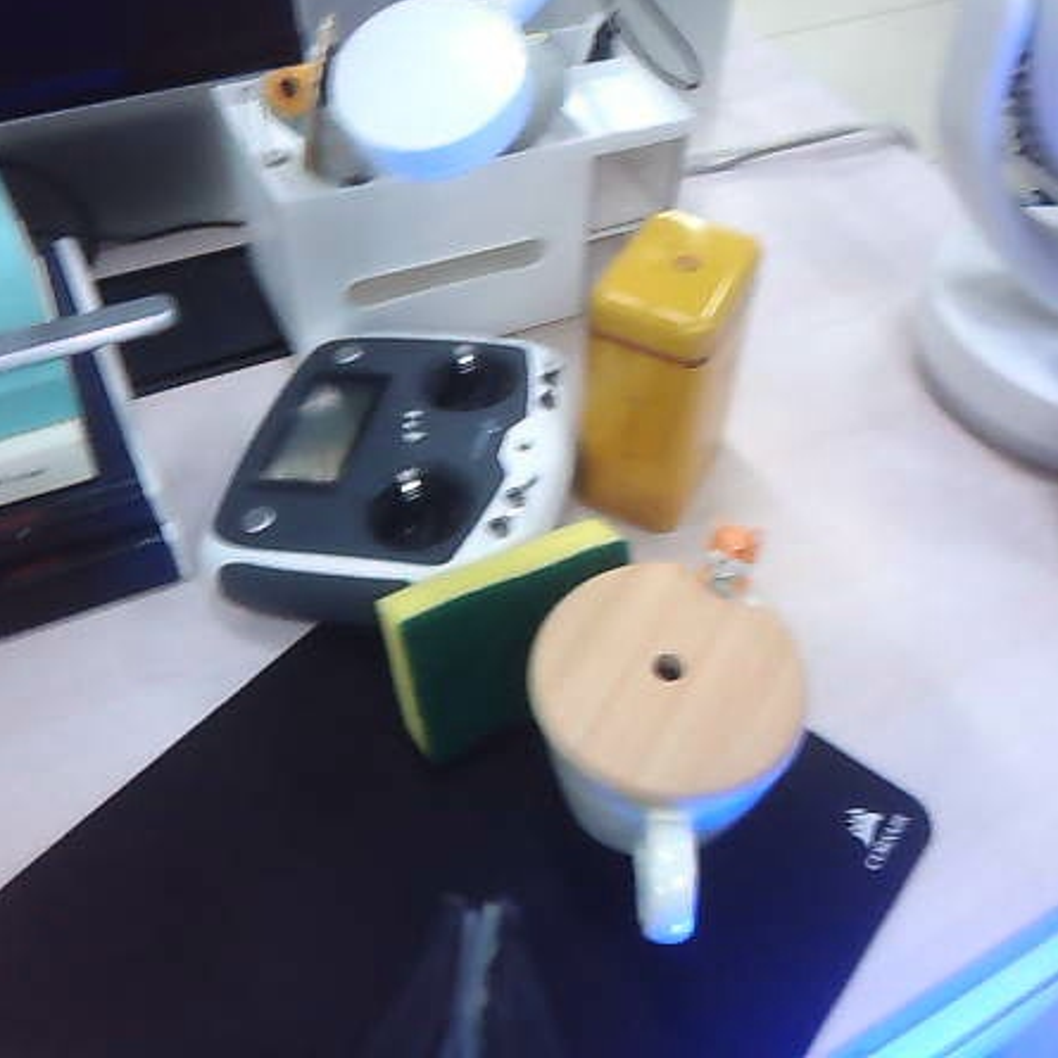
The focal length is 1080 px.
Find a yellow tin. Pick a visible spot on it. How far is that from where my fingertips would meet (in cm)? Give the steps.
Where the fingertips would meet: at (478, 922), depth ≈ 9.5 cm
Yellow tin: at (671, 298), depth ≈ 47.2 cm
Forward = object depth − fingertip depth = 47.2 − 9.5 = 37.7 cm
Right of the fingertips ≈ 4.8 cm
Down from the fingertips ≈ -12.2 cm
Straight-line distance = √(forward² + right² + down²) = √(37.7² + 4.8² + (-12.2)²) = 39.9 cm
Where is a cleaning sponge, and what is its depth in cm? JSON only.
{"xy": [460, 628], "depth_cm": 43.1}
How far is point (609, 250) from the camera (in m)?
0.65
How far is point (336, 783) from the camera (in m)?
0.45
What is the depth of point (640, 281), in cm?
47.9
